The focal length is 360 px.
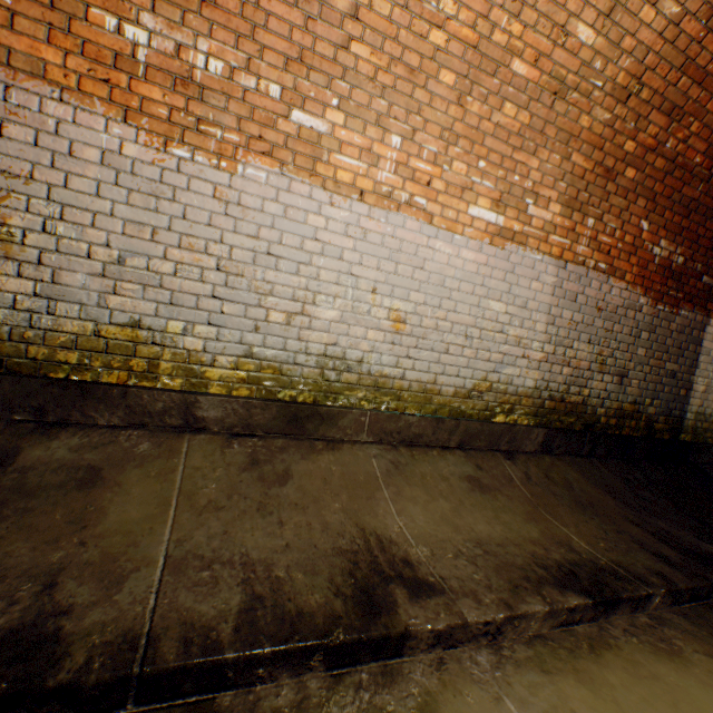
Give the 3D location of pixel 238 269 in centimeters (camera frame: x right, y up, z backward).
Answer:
(-81, 60, -245)

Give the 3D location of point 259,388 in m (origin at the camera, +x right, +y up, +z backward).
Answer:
(-0.70, -0.23, -2.57)

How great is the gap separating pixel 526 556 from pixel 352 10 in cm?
366

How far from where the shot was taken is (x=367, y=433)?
2793mm

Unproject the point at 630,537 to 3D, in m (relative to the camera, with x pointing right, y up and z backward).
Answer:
(1.99, -1.32, -2.60)

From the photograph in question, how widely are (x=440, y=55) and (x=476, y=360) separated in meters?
2.40

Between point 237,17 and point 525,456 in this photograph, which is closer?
point 237,17

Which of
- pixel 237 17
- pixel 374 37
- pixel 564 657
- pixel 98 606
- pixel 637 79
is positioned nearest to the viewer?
pixel 98 606

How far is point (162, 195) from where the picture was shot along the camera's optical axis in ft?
7.36

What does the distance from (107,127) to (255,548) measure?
251 cm

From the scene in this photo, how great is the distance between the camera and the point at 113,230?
7.13ft

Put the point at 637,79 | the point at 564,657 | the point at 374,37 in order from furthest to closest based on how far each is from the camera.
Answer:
the point at 637,79 > the point at 374,37 > the point at 564,657

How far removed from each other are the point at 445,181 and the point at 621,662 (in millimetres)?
3135

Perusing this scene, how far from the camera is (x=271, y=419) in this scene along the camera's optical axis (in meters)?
2.52

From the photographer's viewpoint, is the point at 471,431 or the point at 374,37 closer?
the point at 374,37

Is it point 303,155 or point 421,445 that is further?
point 421,445

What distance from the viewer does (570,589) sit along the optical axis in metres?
1.86

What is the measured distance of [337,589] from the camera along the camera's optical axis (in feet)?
5.08

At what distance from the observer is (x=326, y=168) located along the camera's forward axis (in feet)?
8.46

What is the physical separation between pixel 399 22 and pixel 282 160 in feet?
4.19

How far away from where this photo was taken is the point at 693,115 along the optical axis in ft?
11.1

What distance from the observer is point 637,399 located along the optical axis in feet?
13.5

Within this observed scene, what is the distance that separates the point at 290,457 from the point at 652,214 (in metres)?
4.42
